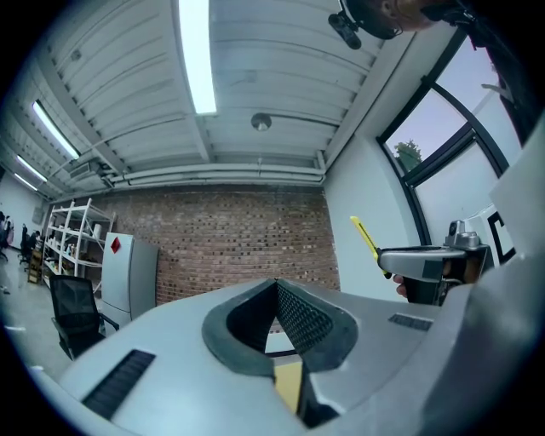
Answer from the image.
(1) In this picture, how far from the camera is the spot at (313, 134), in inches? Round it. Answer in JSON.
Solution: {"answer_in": 61}
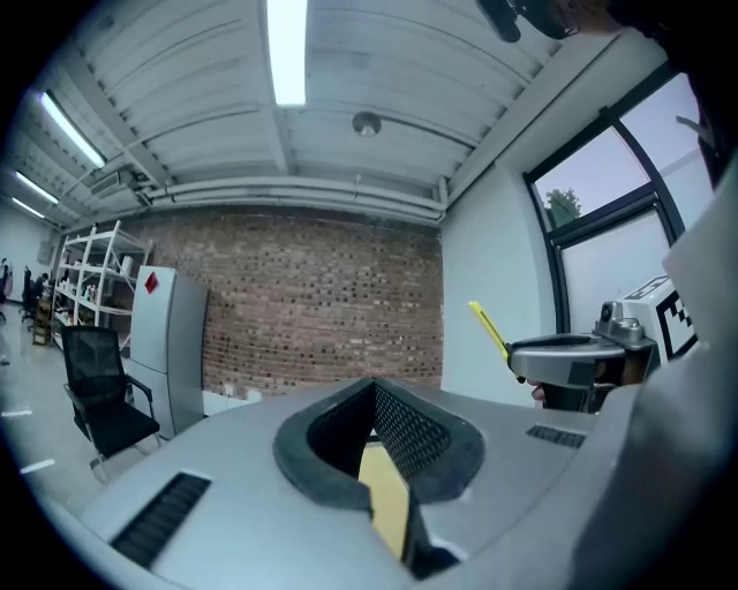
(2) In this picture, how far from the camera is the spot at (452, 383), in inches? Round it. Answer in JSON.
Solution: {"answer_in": 63}
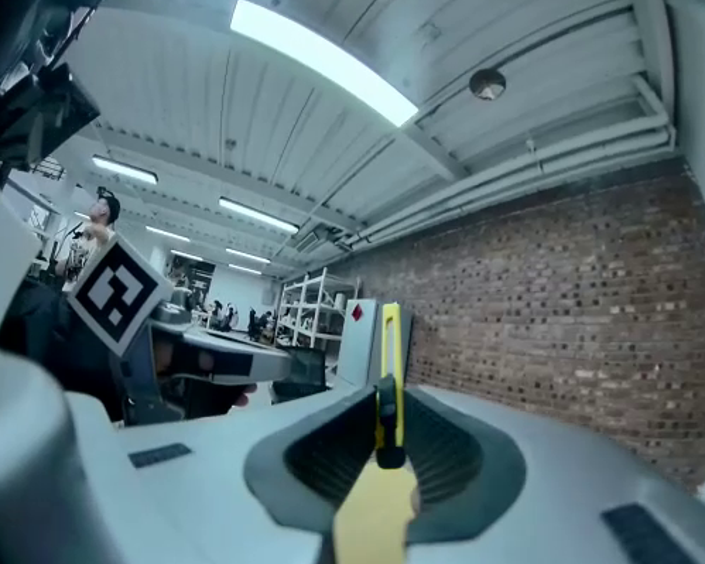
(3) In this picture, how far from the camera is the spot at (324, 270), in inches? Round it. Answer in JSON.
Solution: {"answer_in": 121}
